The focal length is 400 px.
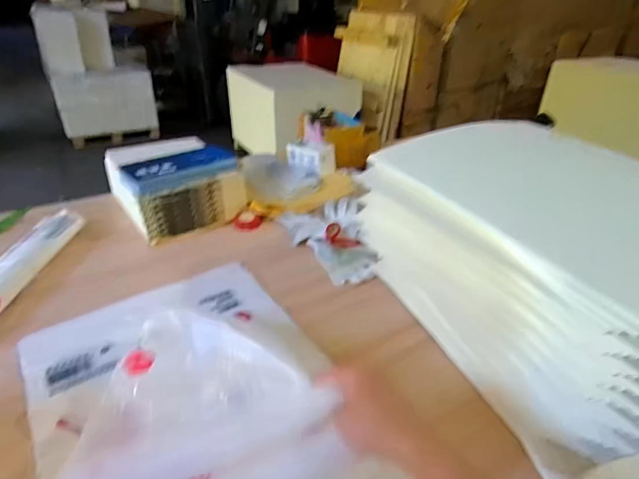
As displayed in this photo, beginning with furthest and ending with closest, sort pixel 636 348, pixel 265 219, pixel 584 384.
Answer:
pixel 265 219, pixel 584 384, pixel 636 348

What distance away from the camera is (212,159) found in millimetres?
1031

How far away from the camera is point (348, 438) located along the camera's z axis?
388 mm

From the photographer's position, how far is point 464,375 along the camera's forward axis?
642mm

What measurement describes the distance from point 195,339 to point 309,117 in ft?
3.136

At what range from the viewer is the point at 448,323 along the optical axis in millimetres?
631

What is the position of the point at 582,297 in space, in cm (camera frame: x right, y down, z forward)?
(24.7, 5.4, 37.0)

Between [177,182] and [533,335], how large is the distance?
81.7 cm

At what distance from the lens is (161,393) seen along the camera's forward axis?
1.827 ft

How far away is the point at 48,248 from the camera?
88.4 cm

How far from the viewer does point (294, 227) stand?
101.0 cm

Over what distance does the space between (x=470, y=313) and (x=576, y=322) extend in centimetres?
18.6

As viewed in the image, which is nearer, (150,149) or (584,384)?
(584,384)

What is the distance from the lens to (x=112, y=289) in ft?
3.178

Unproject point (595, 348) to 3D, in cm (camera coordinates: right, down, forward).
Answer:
(25.8, 10.2, 36.8)

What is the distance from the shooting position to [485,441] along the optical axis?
59.4cm

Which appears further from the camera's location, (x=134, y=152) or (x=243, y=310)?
(x=134, y=152)

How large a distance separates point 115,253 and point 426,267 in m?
0.765

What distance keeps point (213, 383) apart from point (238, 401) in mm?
48

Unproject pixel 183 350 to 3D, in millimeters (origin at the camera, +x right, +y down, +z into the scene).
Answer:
(-192, 157, 579)

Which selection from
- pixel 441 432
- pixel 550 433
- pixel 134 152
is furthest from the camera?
pixel 134 152

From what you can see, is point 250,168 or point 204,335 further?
point 250,168

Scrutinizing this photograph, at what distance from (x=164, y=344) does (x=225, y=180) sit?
52.6cm
